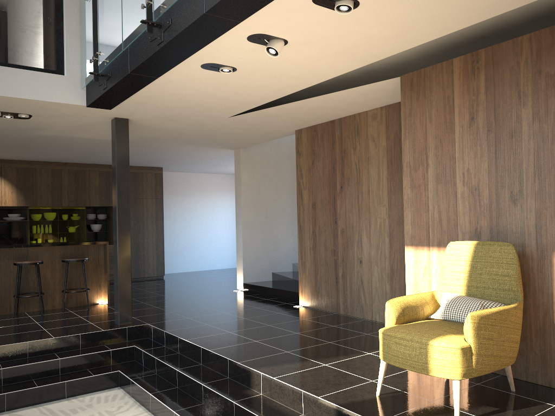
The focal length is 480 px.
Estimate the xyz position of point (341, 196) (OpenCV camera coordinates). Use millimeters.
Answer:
(878, -242, 6570)

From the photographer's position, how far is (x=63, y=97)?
545 centimetres

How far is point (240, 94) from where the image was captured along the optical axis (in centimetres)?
526

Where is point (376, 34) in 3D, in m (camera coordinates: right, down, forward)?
(0.75, -1.37, 3.66)

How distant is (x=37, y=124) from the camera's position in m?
6.57

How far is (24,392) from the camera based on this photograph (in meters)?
4.90

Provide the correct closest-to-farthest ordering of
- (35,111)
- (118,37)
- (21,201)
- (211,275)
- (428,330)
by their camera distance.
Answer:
1. (428,330)
2. (118,37)
3. (35,111)
4. (21,201)
5. (211,275)

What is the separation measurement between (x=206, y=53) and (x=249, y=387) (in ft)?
9.52

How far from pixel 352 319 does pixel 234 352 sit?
203 cm

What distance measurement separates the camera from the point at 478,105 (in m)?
4.04

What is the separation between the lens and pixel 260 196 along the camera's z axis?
30.4 ft

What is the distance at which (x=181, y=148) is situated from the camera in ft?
29.3

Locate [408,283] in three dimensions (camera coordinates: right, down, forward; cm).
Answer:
(127, 66, 466)

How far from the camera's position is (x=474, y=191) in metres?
4.08

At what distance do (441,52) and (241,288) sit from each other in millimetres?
5671

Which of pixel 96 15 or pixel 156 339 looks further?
pixel 156 339

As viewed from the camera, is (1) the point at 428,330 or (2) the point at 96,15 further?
(2) the point at 96,15

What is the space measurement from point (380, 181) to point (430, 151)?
1575 millimetres

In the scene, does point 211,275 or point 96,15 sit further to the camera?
point 211,275

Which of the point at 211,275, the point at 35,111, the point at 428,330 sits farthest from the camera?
the point at 211,275

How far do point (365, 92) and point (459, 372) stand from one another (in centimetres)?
327

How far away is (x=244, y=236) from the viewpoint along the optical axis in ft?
29.8

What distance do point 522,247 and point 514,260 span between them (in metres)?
0.27
